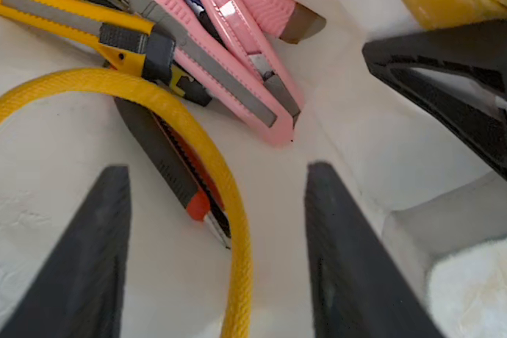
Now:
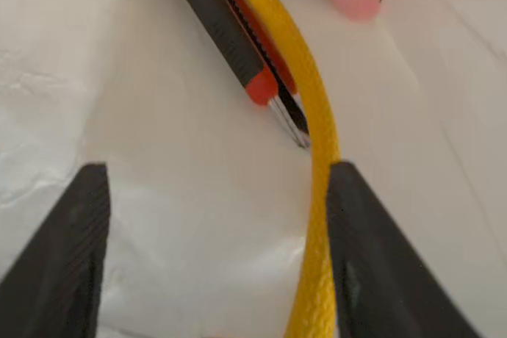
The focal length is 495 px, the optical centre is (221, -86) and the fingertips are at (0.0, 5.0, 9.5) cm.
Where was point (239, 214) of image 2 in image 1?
[181, 306]
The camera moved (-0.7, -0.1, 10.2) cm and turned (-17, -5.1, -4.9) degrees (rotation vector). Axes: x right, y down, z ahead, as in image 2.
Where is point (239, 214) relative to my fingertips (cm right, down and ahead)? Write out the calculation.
Match in image 1: (181, 306)
Lens distortion: small, but non-square pixels can throw off triangulation
Depth by eye: about 18.2 cm
Right of the camera: about 0.7 cm
Down from the camera: about 10.4 cm
Offset = (right, down, depth) - fingertips = (0.7, 10.4, 18.2) - (0.0, 5.0, 9.5) = (0.7, 5.4, 8.7) cm
Would closing now pinch that exact spot? no
